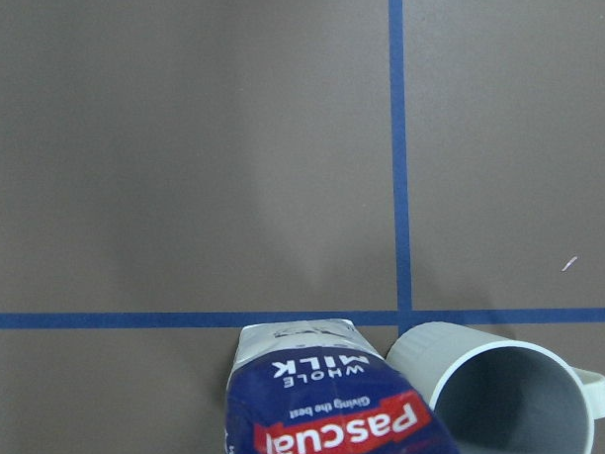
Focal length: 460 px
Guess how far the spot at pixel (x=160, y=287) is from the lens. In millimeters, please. 299
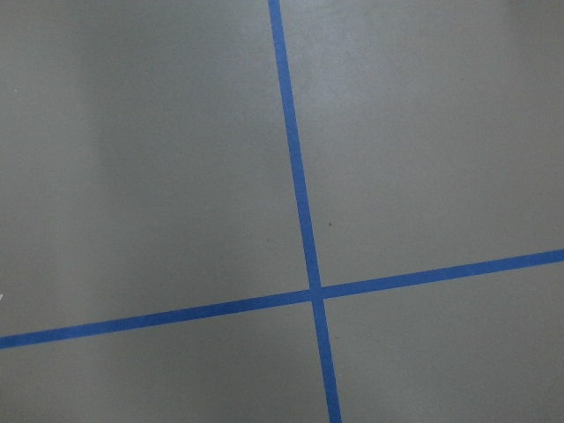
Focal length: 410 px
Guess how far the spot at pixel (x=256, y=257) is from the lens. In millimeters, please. 350
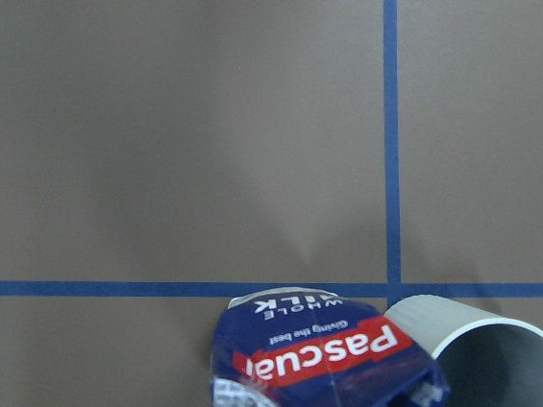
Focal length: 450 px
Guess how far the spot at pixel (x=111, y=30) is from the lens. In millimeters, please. 310
